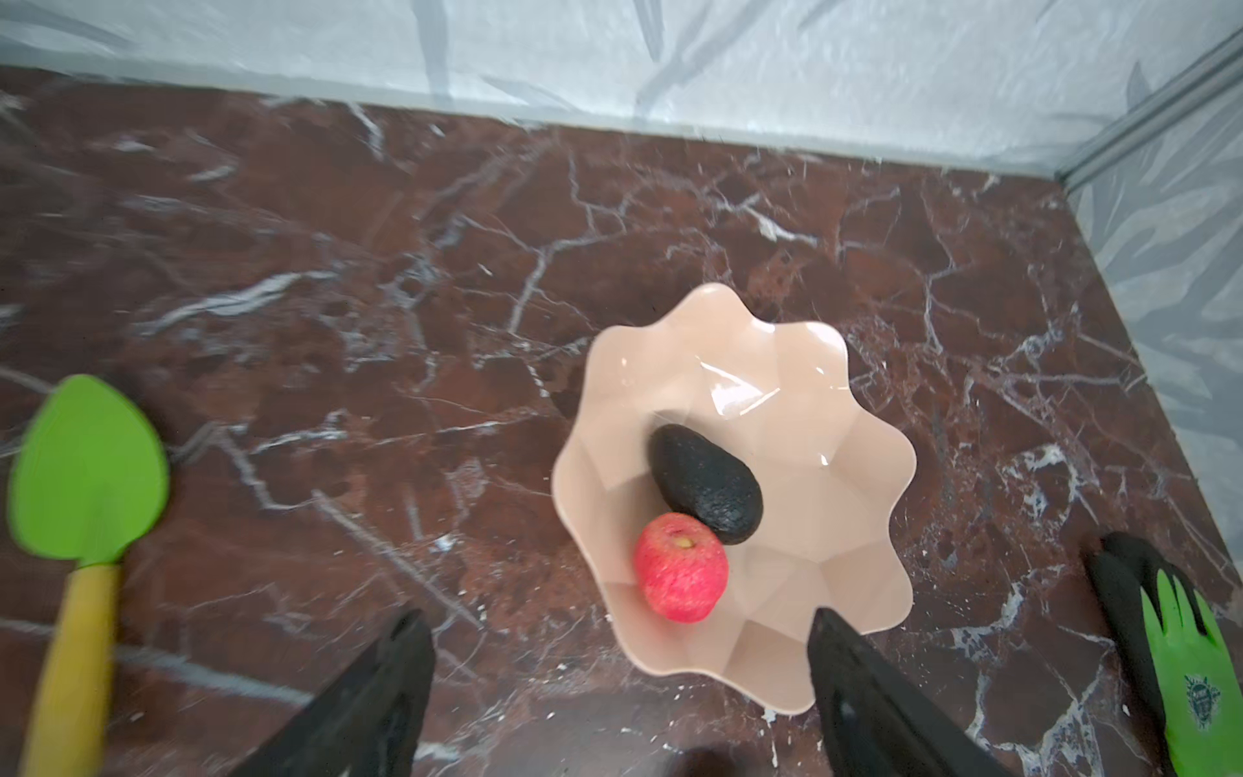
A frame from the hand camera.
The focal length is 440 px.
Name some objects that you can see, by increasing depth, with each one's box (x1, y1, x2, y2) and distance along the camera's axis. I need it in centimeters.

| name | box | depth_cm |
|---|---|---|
| red apple | [634, 512, 728, 623] | 24.6 |
| black avocado | [647, 424, 763, 545] | 28.8 |
| pink scalloped bowl | [552, 284, 916, 714] | 33.8 |

